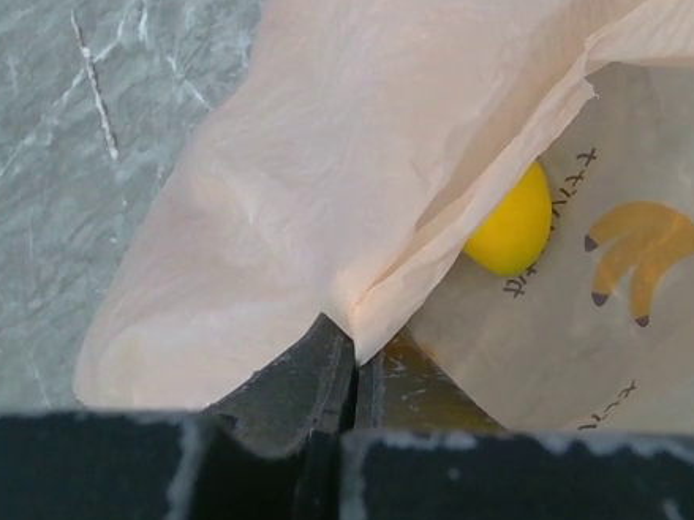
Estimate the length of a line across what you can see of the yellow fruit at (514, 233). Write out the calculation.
Actual span ≈ 4.4 cm
Edge pixels: (486, 267), (549, 194)
Apparent span = √((549 − 486)² + (267 − 194)²) = 96 px
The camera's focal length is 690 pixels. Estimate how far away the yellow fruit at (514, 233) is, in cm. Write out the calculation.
Distance from the camera = focal length × actual span / apparent span = 690 × 4.4 / 96 = 31.6 cm
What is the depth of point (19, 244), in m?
0.413
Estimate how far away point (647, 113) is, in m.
0.338
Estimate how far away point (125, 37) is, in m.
0.416
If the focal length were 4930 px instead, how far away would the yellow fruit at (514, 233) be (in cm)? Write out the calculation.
Distance from the camera = focal length × actual span / apparent span = 4930 × 4.4 / 96 = 226.0 cm
